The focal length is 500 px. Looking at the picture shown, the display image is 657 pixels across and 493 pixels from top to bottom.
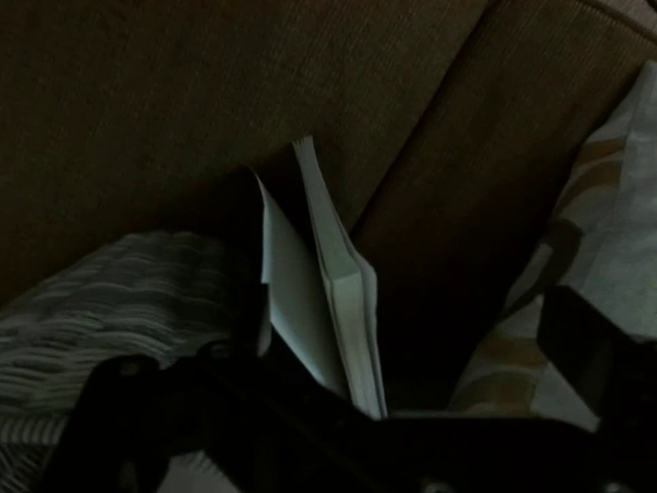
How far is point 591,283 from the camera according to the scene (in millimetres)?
297

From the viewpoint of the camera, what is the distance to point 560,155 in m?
0.396

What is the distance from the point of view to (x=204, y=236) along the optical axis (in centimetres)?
40.3

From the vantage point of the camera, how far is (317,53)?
0.363 metres

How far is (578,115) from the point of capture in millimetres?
388

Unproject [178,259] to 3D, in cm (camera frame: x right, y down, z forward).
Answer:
(-10.1, 0.9, 33.3)

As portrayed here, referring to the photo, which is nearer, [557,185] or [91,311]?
[91,311]

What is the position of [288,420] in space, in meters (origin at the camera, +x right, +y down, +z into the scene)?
(-0.007, 0.030, 0.085)

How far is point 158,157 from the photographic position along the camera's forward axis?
38.6 cm

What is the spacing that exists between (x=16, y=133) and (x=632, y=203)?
1.438ft

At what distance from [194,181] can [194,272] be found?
0.108 metres

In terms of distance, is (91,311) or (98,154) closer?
(91,311)

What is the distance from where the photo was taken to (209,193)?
399mm

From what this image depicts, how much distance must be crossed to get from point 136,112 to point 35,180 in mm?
101

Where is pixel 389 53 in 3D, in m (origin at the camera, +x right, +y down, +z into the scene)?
(0.044, -0.141, 0.368)

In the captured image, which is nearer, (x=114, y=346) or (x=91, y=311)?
(x=114, y=346)

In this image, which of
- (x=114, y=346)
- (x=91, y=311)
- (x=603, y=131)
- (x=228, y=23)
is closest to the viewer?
(x=114, y=346)

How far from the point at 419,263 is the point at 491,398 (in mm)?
172

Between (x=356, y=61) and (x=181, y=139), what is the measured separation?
0.144m

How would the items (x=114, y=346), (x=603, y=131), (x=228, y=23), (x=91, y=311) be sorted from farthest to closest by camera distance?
(x=603, y=131) → (x=228, y=23) → (x=91, y=311) → (x=114, y=346)

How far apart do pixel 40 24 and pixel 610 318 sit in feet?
1.342

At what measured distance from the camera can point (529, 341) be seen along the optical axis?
0.944 feet

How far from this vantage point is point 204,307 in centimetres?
26.6
